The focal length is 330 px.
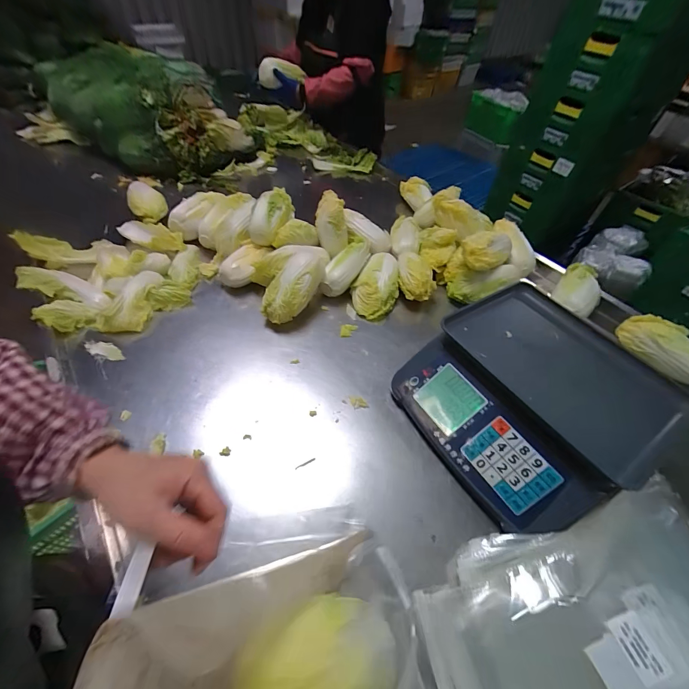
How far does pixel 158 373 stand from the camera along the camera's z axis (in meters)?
0.606

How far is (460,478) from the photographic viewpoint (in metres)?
0.507

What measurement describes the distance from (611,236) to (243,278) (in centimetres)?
192.3

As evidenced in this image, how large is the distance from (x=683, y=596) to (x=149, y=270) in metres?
1.056

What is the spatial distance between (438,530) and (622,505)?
0.256 metres

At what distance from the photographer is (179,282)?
0.736 m

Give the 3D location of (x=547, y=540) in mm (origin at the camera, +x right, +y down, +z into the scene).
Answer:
(269, 260, 433)

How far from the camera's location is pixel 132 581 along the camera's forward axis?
0.212m

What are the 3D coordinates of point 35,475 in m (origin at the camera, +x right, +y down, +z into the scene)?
(-0.236, 0.100, 0.249)

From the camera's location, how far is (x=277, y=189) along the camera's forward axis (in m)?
0.792

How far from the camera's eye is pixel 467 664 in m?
0.378

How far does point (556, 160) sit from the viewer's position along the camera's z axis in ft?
5.499

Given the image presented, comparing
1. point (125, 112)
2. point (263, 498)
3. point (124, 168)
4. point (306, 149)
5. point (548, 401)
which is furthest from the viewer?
point (306, 149)

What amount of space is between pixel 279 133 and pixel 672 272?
199.1 cm

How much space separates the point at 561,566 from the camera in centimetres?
42.6

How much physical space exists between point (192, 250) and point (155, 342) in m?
0.295

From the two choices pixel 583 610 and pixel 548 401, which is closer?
pixel 583 610

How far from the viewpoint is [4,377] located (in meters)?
0.266

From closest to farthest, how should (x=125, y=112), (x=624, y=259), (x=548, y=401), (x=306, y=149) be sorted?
(x=548, y=401) → (x=125, y=112) → (x=306, y=149) → (x=624, y=259)

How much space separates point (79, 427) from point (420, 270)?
0.680 m

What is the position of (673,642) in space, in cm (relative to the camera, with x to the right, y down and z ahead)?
(39.3, 35.5, 38.9)

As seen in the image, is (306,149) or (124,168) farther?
(306,149)

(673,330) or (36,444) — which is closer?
(36,444)
